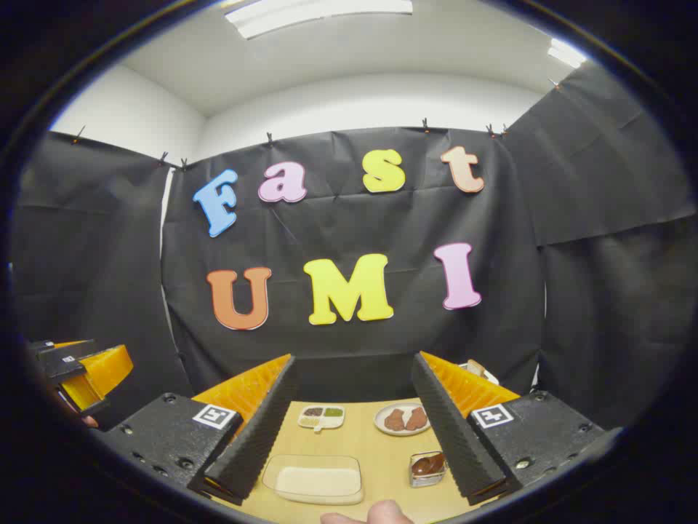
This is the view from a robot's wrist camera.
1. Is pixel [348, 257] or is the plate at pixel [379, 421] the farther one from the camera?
pixel [348, 257]
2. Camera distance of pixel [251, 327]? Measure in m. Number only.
0.959
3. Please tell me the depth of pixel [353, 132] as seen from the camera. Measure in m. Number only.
1.110
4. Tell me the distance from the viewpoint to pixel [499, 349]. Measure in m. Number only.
0.875
